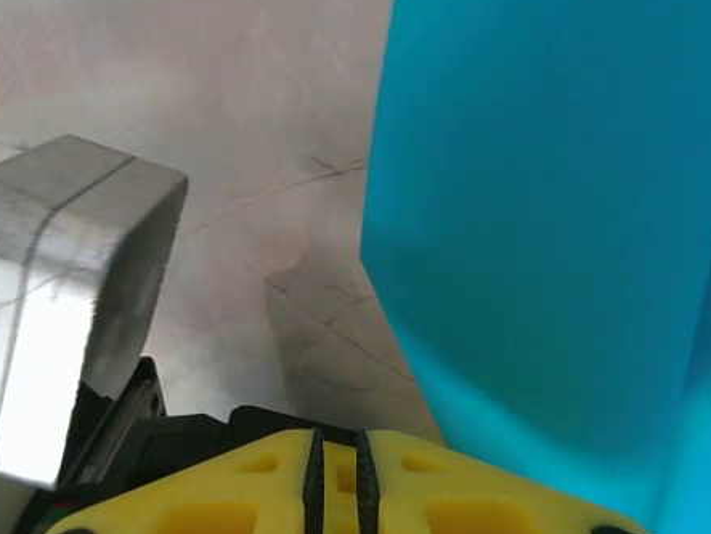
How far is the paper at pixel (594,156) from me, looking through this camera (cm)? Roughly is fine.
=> 9
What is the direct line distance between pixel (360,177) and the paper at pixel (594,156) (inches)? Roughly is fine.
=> 2
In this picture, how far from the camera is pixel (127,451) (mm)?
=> 127
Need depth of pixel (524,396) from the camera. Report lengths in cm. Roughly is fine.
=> 12
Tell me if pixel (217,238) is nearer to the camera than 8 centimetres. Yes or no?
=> no
